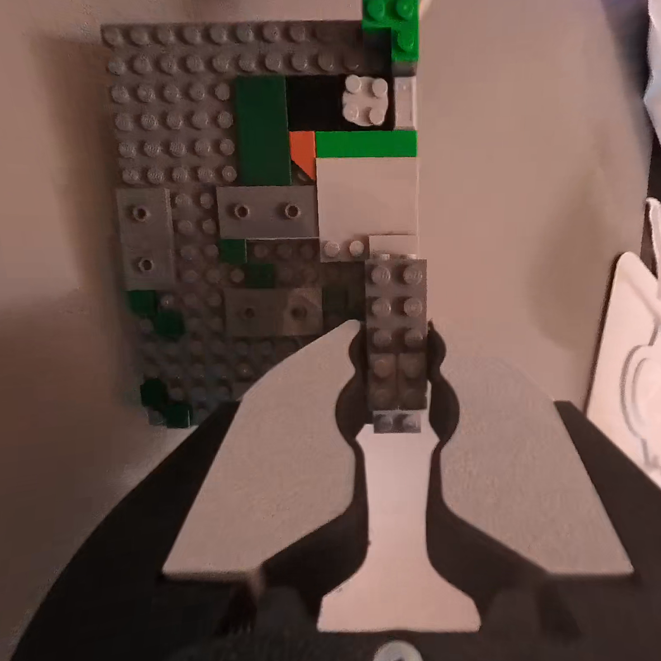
The depth of the point at 487,339 exceeds that of the point at 20,257 by 111mm.
The z-distance from the camera to the point at 443,155 is 274mm.
From where the picture was taken, the point at 313,248 is about 153mm away.
